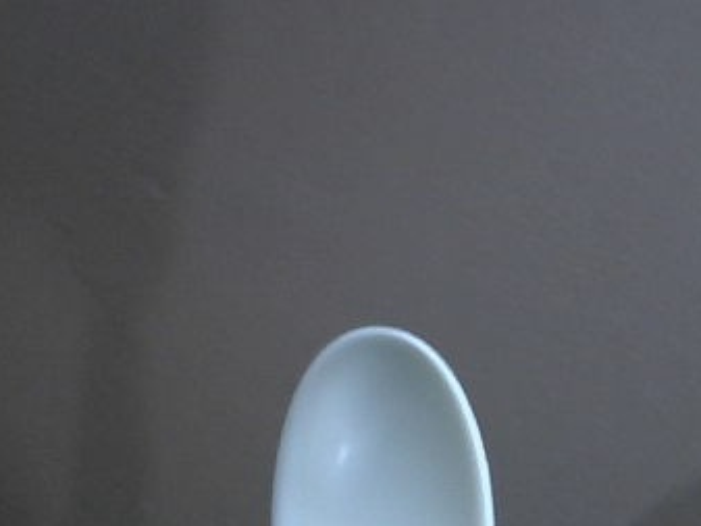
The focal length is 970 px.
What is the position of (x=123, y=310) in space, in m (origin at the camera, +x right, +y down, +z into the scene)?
(-0.064, 0.014, 0.272)

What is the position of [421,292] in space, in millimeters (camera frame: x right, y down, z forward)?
(21, 9, 284)

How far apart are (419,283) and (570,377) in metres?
0.06

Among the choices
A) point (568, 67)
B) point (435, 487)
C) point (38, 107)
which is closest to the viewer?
point (435, 487)

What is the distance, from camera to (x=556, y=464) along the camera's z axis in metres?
0.29

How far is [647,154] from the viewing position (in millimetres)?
291

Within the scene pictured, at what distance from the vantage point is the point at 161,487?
27.7cm

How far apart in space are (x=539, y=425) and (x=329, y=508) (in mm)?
145

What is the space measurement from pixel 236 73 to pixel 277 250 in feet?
0.17

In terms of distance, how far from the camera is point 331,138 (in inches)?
10.92

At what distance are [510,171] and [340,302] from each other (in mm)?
63

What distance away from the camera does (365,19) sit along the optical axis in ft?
0.91

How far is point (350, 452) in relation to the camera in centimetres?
16.5

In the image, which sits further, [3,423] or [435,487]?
[3,423]

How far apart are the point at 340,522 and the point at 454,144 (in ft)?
0.49

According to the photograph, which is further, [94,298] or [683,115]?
[683,115]

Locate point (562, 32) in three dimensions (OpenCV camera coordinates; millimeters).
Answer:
(62, -67, 285)

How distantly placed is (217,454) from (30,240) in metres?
0.08

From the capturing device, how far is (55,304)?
26.9 cm

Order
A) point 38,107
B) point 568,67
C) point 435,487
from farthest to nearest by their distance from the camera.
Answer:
1. point 568,67
2. point 38,107
3. point 435,487

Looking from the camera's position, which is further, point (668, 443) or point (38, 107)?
point (668, 443)

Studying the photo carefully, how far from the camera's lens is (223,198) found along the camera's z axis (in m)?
0.27

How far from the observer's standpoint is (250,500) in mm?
281
